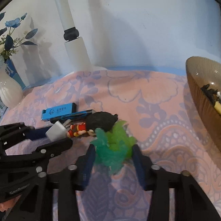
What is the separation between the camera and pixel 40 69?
34.3cm

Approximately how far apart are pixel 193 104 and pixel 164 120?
7.6 centimetres

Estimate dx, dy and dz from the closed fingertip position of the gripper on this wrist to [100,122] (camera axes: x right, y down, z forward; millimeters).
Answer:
(-16, -34, 5)

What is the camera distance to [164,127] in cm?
13.3

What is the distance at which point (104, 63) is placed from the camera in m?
0.307

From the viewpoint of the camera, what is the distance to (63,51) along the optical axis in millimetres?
285

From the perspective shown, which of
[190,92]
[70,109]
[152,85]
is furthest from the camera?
[152,85]

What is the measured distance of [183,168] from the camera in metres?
0.088

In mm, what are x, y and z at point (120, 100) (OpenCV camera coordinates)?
(18, -16, 180)

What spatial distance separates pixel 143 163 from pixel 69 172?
0.199 feet

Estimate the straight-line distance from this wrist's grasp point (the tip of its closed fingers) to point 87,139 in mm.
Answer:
40

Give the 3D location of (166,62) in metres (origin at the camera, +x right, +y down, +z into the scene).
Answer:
(0.165, -0.148, 0.260)

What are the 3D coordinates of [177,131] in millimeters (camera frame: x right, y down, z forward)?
(95, 28, 123)

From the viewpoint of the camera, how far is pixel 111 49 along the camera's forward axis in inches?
10.52

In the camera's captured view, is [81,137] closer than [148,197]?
No

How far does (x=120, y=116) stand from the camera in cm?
16.0

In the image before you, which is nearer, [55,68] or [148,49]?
[148,49]

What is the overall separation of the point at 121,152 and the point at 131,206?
0.064 meters

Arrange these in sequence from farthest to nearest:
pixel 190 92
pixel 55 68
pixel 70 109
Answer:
pixel 55 68, pixel 70 109, pixel 190 92

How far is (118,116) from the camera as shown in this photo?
16.0 centimetres

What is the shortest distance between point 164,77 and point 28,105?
369mm

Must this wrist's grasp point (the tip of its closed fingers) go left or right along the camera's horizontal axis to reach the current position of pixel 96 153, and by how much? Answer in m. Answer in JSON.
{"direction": "left", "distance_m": 0.019}

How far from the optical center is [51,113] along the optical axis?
7.02 inches

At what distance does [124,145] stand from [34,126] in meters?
0.194

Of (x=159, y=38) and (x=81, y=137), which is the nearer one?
(x=81, y=137)

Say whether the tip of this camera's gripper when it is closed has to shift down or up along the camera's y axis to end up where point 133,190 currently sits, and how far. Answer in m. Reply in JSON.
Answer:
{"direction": "down", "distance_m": 0.038}

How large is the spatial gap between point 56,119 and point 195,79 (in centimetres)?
21.0
